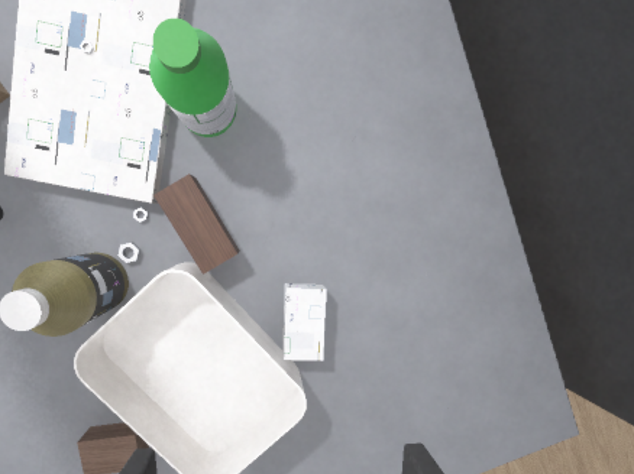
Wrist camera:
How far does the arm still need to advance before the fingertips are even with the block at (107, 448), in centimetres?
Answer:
Roughly 26.5 centimetres ahead of the tips.
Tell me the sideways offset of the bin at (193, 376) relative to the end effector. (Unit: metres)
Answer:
It's 0.096 metres to the left.
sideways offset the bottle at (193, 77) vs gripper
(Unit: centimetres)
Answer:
Approximately 6.0 centimetres to the left.
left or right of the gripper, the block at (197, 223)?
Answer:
I'd say left.
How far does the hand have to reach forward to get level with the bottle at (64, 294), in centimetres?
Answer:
It's 19.2 centimetres.
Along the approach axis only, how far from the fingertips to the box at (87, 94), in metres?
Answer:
Looks like 0.308 metres.
